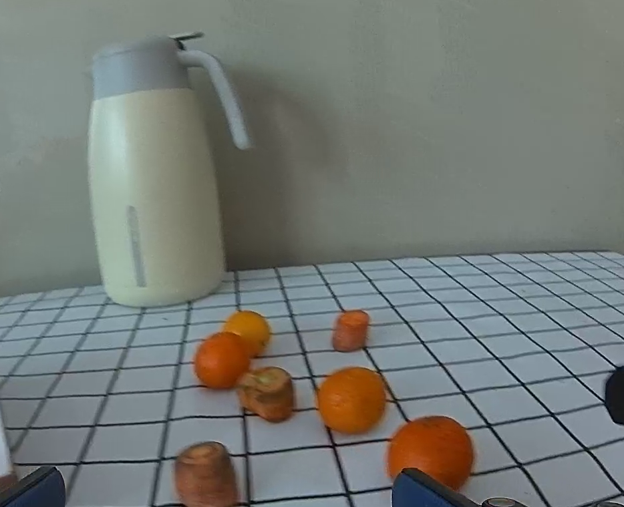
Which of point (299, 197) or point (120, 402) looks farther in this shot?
point (299, 197)

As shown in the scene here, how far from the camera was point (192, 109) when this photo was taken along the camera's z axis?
0.478 m

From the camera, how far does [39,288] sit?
591 mm

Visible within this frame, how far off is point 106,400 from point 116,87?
301 millimetres

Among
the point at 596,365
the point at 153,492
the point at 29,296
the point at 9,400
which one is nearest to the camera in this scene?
the point at 153,492

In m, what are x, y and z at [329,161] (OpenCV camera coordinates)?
(0.024, -0.115, 0.620)

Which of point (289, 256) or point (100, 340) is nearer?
point (100, 340)

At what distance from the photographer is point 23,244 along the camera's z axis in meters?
0.576

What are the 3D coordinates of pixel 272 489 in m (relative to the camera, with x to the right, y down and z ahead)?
(-0.017, 0.112, 0.220)

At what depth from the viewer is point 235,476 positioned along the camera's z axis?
209mm

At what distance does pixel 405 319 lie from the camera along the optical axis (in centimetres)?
43.4

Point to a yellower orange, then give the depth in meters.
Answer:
(247, 330), 0.357 meters

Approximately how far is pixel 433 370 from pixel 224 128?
1.276 ft

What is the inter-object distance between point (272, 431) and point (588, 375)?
9.28 inches

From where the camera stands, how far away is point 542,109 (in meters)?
0.650

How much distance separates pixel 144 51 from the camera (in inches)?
17.25

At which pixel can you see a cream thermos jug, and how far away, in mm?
(155, 176), 456 mm

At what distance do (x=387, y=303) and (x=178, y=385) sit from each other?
0.733ft

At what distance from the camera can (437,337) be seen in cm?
39.4
